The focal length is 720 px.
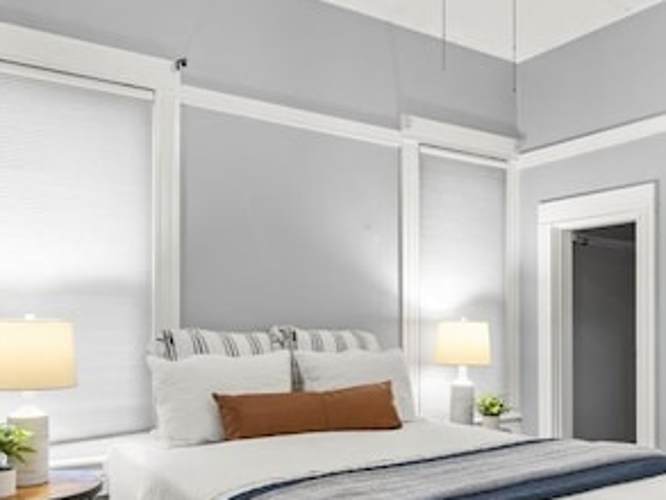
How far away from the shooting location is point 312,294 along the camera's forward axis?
13.2ft

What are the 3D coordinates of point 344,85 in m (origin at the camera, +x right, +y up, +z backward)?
(0.09, 0.93, -4.32)

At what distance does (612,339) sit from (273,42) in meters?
3.24

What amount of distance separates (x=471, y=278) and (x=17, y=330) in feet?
9.09

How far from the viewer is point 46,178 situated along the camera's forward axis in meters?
3.42

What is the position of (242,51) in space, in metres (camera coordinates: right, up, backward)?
(-0.45, 1.02, -4.01)

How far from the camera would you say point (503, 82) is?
497cm

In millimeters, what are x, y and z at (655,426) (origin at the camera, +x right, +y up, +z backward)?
(1794, -974, -3728)

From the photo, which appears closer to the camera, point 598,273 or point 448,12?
point 448,12

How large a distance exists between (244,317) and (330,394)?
83 centimetres

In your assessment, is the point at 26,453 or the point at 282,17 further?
the point at 282,17

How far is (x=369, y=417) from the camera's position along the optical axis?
124 inches

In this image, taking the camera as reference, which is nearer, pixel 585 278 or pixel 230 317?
pixel 230 317

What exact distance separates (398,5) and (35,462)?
3.07 metres

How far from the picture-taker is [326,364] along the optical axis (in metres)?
3.40

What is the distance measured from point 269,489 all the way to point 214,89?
239 cm

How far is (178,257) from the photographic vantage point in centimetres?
364

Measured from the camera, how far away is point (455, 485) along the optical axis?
2020mm

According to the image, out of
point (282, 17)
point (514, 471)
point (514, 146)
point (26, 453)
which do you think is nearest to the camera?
point (514, 471)

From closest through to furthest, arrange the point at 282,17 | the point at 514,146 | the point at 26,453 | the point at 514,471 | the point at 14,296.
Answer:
1. the point at 514,471
2. the point at 26,453
3. the point at 14,296
4. the point at 282,17
5. the point at 514,146

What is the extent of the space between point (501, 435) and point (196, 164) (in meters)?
2.02

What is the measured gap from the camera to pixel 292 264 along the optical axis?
399 centimetres

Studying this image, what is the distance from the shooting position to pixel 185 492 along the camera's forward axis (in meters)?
2.27
